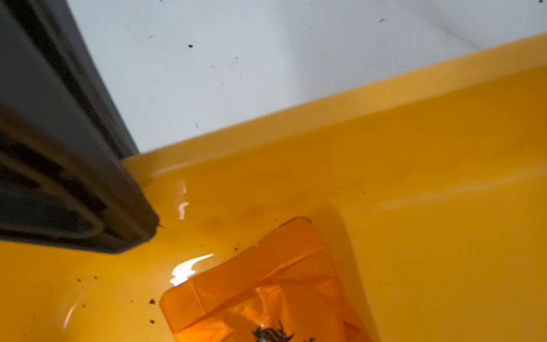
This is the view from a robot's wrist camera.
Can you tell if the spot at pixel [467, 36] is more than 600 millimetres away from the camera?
No
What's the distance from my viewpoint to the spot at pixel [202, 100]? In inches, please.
The depth is 11.2 inches.
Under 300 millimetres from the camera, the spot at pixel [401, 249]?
Yes
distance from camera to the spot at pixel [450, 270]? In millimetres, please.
Somewhere near 165 millimetres.
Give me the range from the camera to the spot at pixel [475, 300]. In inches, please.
Around 6.4 inches.
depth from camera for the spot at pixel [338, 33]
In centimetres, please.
Roughly 29.0 centimetres from the viewpoint.
